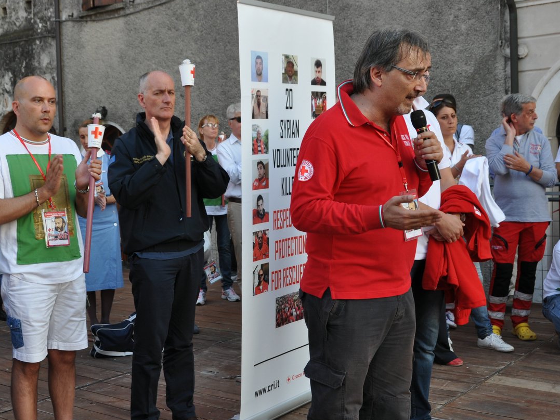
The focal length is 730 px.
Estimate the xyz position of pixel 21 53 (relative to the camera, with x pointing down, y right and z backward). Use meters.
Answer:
(-3.18, -5.26, -14.73)

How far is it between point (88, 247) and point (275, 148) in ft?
4.23

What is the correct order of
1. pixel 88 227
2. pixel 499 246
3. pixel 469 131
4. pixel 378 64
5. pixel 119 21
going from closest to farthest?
pixel 378 64 → pixel 88 227 → pixel 499 246 → pixel 469 131 → pixel 119 21

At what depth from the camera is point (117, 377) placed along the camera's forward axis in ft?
18.0

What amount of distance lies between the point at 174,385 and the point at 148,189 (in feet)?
3.86

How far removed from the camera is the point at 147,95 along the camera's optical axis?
402 cm

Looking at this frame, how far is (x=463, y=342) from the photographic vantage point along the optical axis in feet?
21.0

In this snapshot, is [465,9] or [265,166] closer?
[265,166]

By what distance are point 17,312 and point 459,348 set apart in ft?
12.8

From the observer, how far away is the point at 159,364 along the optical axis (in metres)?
4.05

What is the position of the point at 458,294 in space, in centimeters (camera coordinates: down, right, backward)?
(47, 99, -408)

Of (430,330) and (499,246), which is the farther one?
(499,246)

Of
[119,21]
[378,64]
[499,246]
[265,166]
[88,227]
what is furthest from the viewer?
[119,21]

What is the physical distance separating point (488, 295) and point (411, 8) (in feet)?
13.1

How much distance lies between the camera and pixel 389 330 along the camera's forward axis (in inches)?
119

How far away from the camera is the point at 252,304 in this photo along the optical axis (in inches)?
163

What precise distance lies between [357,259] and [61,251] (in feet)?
5.17

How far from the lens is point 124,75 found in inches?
512

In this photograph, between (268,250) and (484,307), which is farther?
(484,307)

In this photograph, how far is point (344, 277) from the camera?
2898 mm

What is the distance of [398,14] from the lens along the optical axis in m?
9.34

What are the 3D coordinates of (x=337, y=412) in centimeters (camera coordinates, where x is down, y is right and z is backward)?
(80, 23, -288)

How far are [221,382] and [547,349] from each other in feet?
9.00
